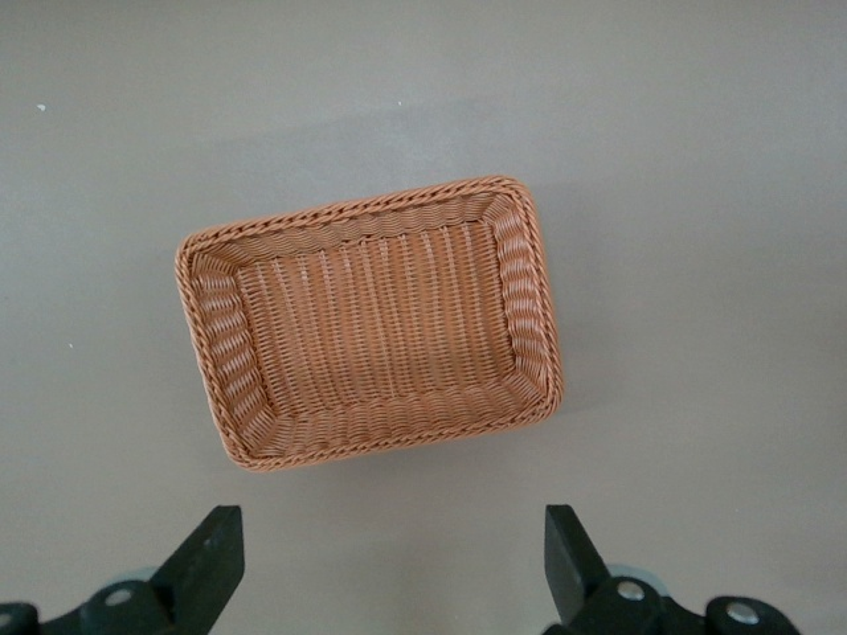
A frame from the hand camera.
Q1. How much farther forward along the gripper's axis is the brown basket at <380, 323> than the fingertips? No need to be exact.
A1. 38 cm

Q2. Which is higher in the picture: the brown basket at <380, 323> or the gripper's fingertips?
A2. The brown basket at <380, 323>

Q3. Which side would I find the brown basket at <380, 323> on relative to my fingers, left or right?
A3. Left

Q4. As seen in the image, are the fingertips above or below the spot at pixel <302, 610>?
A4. Above

